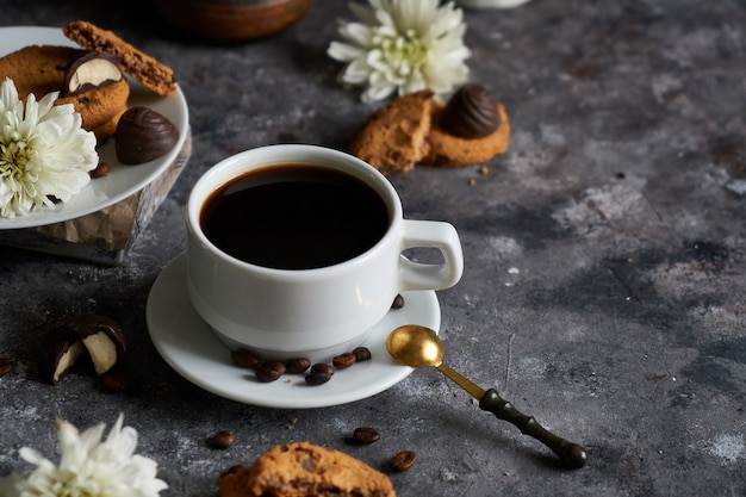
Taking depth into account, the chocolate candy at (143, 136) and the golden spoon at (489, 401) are 9 inches apart.
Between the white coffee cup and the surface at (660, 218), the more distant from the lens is the surface at (660, 218).
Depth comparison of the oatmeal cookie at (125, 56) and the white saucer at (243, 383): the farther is the oatmeal cookie.
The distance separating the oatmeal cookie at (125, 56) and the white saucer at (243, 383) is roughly 9 inches.
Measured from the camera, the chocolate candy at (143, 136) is 31 inches away.
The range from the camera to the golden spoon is 28 inches.
